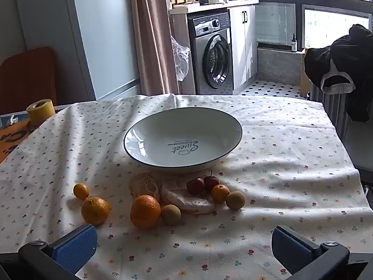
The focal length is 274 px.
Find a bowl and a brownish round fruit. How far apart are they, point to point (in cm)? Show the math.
Bowl: pixel (135, 139), depth: about 49.2 cm
Brownish round fruit: pixel (171, 214), depth: about 34.0 cm
Difference across the image: about 12.8 cm
Depth difference = 49.2 - 34.0 = 15.2 cm
Straight-line distance = sqrt(difference across the image^2 + depth difference^2) = sqrt(12.8^2 + 15.2^2) = 19.9 cm
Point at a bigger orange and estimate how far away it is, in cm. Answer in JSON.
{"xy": [95, 210], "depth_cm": 34.9}
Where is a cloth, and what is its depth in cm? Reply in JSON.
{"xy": [267, 153], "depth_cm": 45.4}
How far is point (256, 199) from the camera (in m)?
0.369
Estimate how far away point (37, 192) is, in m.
0.433
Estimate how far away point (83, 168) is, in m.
0.478
